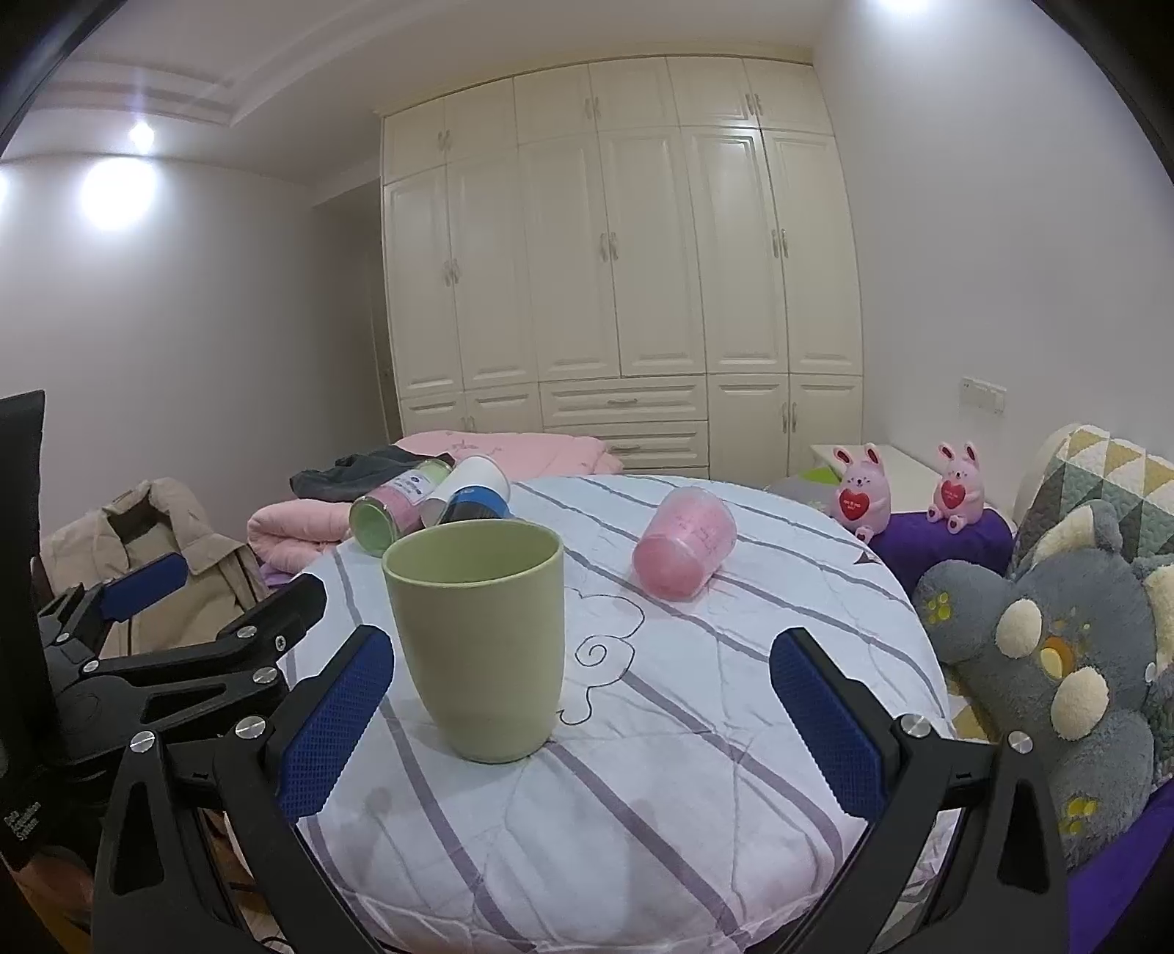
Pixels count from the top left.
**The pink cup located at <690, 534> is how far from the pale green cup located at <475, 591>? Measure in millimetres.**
188

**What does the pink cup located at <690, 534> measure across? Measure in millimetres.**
57

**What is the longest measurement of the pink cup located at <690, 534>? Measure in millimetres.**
88

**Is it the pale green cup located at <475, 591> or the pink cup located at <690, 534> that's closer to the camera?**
pale green cup

